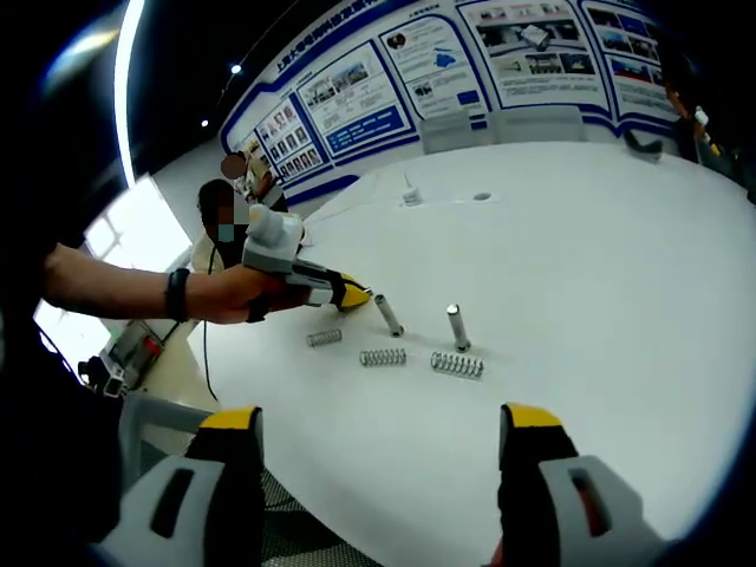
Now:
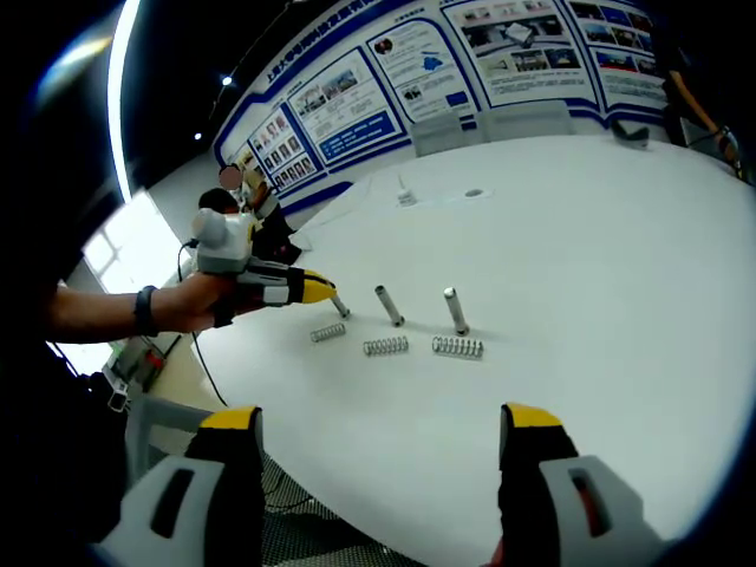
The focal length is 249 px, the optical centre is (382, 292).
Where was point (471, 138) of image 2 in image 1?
[481, 139]
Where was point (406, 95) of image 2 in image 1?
[417, 91]
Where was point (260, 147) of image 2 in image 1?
[267, 136]
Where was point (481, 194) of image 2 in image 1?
[489, 198]
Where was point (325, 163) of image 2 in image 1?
[331, 155]
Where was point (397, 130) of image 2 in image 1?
[406, 126]
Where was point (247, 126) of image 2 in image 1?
[255, 115]
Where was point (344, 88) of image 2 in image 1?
[354, 80]
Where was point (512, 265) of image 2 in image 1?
[518, 278]
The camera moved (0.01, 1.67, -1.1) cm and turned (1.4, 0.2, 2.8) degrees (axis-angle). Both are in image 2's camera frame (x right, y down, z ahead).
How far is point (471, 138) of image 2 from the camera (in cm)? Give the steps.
In image 1: (481, 139)
Lens distortion: too large to triangulate
Depth by eye: about 176.2 cm
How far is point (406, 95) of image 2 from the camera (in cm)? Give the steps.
In image 1: (417, 91)
Lens distortion: too large to triangulate
Depth by eye: about 168.1 cm
